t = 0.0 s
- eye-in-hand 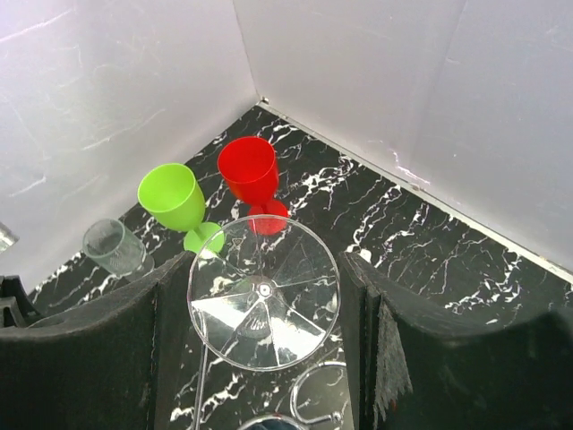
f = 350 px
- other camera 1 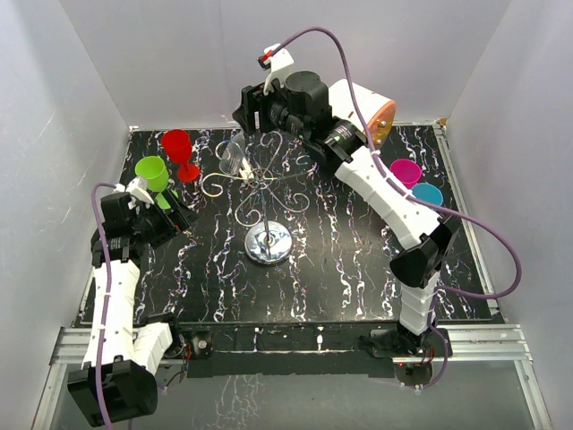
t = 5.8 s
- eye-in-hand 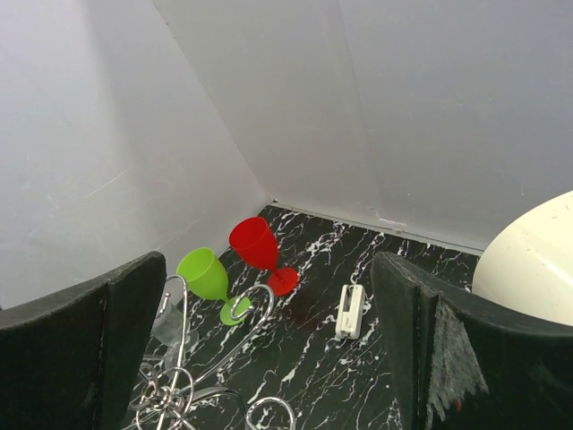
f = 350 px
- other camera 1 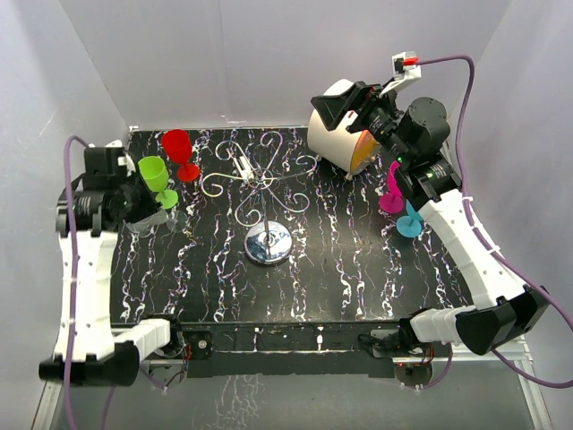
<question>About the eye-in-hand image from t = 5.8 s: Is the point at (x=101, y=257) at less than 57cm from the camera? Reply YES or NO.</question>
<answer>NO.</answer>
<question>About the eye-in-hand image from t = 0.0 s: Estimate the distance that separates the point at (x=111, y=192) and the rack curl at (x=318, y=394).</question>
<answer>52.0cm.</answer>
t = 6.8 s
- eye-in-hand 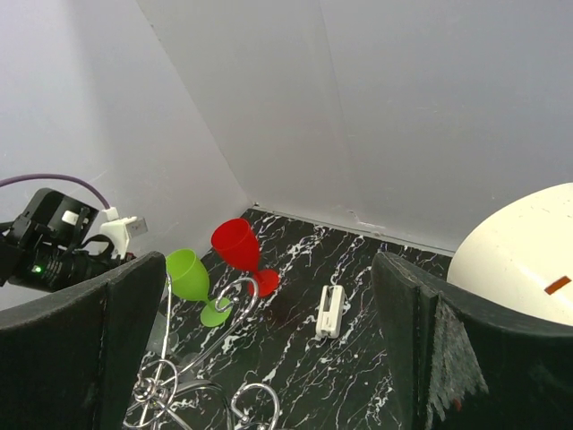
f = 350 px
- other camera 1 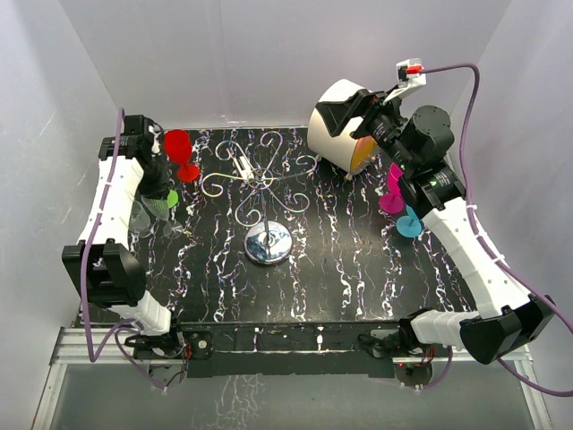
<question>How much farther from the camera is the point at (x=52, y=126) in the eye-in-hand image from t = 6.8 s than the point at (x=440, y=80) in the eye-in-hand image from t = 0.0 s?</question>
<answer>18.1cm.</answer>
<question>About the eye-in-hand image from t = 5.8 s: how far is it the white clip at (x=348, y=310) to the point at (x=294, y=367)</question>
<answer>14.1cm.</answer>
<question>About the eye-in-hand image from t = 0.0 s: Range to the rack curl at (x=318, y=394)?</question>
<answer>47.9cm.</answer>
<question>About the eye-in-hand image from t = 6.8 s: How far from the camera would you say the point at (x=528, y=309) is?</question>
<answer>33.0cm.</answer>
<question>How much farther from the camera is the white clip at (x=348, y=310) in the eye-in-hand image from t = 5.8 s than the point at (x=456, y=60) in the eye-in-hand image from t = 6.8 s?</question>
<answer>17.3cm.</answer>
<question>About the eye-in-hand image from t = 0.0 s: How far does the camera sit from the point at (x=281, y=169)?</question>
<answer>69.1cm.</answer>
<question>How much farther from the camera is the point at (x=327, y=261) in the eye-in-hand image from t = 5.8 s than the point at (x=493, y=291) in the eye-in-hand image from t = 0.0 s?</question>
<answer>25.4cm.</answer>
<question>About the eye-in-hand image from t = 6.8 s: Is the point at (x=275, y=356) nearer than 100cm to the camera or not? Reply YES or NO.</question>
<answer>YES.</answer>
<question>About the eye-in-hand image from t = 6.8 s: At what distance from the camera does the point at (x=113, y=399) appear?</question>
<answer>10.1cm.</answer>
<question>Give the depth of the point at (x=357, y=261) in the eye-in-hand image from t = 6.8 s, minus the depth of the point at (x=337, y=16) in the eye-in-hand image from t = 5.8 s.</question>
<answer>21.4cm.</answer>
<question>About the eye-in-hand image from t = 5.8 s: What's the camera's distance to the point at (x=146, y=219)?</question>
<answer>80.7cm.</answer>
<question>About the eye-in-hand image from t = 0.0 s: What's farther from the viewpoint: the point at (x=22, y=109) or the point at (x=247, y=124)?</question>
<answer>The point at (x=247, y=124).</answer>
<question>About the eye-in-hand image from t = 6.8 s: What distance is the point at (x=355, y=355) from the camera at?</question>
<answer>59.1cm.</answer>
